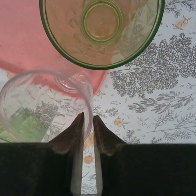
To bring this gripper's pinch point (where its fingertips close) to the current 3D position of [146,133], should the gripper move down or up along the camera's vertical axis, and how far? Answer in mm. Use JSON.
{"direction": "down", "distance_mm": 47}

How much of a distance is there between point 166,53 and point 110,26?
0.316 feet

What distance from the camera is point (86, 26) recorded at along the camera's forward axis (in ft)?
0.764

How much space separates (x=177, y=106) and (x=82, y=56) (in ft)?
0.717

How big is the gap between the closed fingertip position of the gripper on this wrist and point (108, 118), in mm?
149

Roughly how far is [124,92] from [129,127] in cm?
6.8

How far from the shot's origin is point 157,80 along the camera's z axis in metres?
0.266

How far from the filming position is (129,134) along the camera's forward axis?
0.304 m

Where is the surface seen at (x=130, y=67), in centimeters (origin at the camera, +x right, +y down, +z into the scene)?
(5.2, -4.9, 26.0)

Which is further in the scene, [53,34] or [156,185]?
[53,34]

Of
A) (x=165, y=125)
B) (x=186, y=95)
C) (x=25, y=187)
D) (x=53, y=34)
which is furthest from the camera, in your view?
(x=165, y=125)

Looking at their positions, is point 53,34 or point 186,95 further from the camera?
point 186,95

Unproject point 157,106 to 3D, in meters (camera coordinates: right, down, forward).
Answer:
(0.102, 0.014, 0.282)

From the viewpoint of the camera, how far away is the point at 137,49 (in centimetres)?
11.5

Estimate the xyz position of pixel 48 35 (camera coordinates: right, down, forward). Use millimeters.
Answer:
(-36, -45, 112)

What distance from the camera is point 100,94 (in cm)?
27.9

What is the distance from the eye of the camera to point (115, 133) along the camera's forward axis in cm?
30.5

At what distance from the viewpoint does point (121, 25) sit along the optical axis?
0.762 ft

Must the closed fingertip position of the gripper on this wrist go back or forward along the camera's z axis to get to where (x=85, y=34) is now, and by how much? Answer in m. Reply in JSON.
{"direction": "forward", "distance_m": 0.086}

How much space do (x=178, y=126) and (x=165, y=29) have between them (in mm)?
166

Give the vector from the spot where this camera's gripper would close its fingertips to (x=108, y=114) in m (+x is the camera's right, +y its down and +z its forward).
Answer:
(0.026, 0.011, 0.142)

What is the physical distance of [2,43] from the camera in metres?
0.250

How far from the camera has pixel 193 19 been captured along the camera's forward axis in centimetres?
23.2

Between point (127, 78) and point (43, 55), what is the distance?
0.461 ft

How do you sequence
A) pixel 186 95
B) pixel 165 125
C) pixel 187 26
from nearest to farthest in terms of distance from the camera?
pixel 187 26
pixel 186 95
pixel 165 125

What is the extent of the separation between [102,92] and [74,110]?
8.5 centimetres

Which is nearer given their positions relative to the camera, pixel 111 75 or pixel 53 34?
pixel 53 34
